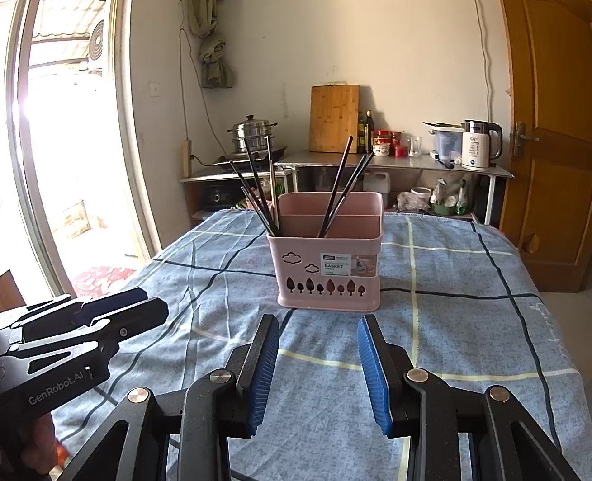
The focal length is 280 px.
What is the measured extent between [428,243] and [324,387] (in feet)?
1.257

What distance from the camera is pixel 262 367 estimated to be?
8.9 cm

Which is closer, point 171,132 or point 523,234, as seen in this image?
point 523,234

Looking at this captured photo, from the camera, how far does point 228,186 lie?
1.706m

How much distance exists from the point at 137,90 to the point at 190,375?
155.0cm

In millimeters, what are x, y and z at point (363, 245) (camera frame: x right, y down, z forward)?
(82, 6, 331)

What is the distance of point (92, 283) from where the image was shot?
6.208 feet

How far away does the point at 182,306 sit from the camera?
41.4 centimetres

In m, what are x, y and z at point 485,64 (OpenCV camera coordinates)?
(1.118, -1.099, 1.139)

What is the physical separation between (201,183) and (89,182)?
92.93 inches

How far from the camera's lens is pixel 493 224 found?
4.116 feet

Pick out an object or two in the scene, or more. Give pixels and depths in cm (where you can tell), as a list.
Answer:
- pink divided utensil basket (329,275): 36.4 cm
- kettle (481,144): 101.7 cm
- open wooden door (553,131)
- blue checked cloth (454,334): 29.1 cm

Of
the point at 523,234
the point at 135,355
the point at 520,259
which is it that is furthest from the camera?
the point at 523,234

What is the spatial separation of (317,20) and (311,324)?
6.101 feet

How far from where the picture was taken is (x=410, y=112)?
1467 mm

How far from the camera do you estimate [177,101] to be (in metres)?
1.467

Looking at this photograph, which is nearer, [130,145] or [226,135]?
[130,145]

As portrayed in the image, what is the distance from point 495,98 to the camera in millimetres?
1210
